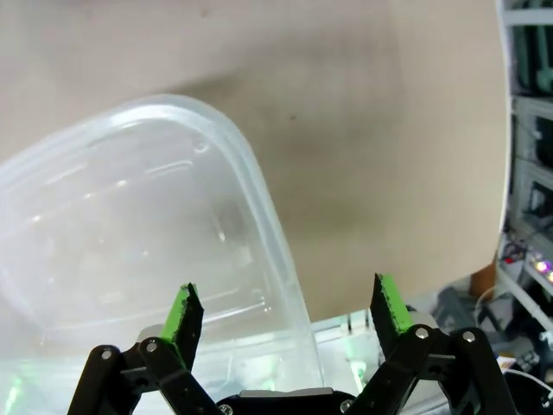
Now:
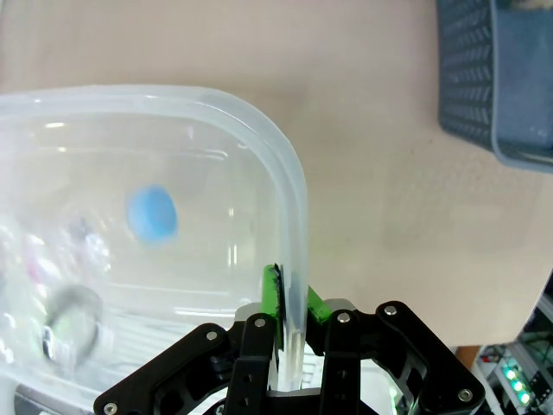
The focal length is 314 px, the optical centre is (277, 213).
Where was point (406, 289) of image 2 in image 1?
[189, 254]
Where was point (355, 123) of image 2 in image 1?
out of view
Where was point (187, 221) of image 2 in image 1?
out of view
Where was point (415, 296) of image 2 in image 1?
[214, 260]
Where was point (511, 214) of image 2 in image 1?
[329, 40]
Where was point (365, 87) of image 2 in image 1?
out of view
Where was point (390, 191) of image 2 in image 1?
[61, 121]
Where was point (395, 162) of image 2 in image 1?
[47, 79]
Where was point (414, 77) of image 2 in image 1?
out of view
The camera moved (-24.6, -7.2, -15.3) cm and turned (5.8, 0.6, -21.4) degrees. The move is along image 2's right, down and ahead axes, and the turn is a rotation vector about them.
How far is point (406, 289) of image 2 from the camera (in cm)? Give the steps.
Same point in image 1: (189, 254)
Lens distortion: too large to triangulate
Depth ≈ 37.6 cm
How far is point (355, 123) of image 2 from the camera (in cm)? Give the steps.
Same point in image 1: out of view, so can't triangulate
Depth ≈ 31.1 cm
